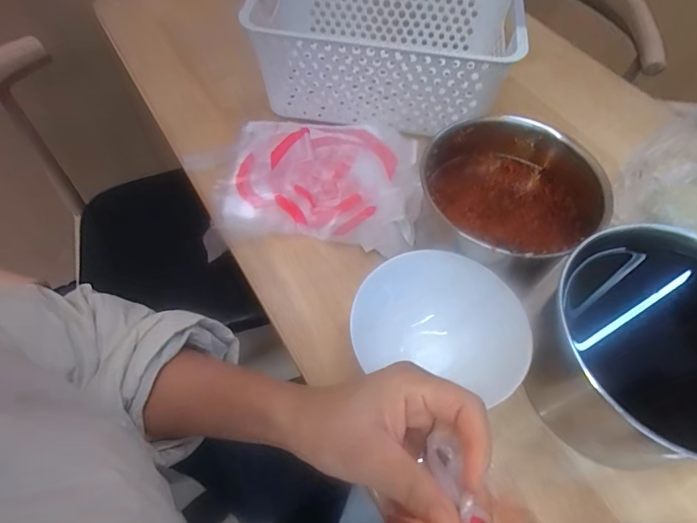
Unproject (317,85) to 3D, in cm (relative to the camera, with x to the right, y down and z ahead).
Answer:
(-3.6, -20.4, 49.7)

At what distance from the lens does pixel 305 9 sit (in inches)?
22.78

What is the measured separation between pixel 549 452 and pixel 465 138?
28.8 cm

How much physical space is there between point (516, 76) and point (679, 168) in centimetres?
24.2

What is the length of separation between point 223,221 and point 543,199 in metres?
0.324

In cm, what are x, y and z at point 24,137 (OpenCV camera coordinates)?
(-54.0, -20.5, 71.3)

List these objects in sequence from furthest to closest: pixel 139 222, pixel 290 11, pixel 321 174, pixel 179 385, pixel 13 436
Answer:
pixel 139 222 > pixel 290 11 > pixel 321 174 > pixel 179 385 > pixel 13 436

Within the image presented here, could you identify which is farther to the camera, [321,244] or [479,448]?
[321,244]

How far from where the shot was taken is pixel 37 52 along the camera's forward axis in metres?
0.639

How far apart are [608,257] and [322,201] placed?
27.4cm

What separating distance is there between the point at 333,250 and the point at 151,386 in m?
0.212

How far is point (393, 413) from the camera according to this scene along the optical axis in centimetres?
21.9

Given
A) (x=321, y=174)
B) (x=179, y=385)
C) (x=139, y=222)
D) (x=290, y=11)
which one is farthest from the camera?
(x=139, y=222)

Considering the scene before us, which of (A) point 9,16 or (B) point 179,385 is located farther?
(A) point 9,16

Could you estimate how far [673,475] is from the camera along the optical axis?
33.2 centimetres

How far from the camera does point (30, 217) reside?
84.4cm

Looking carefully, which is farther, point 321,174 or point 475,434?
point 321,174

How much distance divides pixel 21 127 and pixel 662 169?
0.941 meters

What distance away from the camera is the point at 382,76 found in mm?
472

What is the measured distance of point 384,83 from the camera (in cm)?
48.4

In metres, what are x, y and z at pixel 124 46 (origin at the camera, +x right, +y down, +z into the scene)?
(-0.328, -0.314, 0.629)

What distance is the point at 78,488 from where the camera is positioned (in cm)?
19.1

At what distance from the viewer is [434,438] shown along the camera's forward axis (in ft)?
0.705
